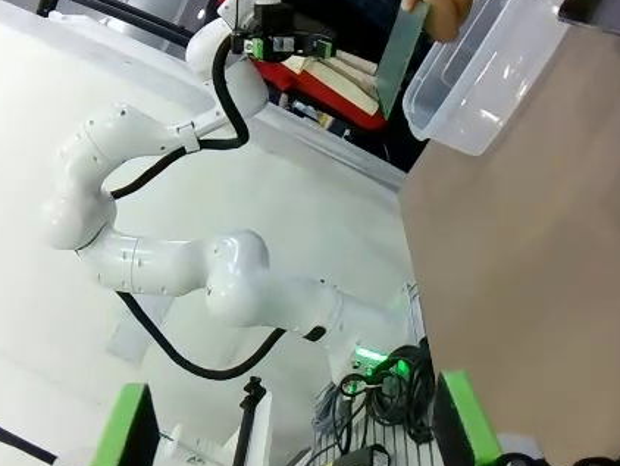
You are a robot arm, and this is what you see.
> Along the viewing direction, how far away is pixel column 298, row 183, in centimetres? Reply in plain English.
The distance between the lens and pixel column 298, row 183 is 202.5 cm.
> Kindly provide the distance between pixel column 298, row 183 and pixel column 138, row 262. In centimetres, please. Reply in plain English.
The vector from pixel column 298, row 183 to pixel column 138, row 262 has a length of 116.9 cm.
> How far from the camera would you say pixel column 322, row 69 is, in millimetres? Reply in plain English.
Relative to the camera, pixel column 322, row 69 sits at a depth of 1951 mm.
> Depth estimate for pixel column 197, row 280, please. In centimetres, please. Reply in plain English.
The estimated depth of pixel column 197, row 280 from the camera is 94.6 cm.
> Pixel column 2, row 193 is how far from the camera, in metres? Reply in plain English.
From the lens, pixel column 2, row 193 is about 2.117 m away.
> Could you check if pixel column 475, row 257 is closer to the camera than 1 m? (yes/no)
Yes
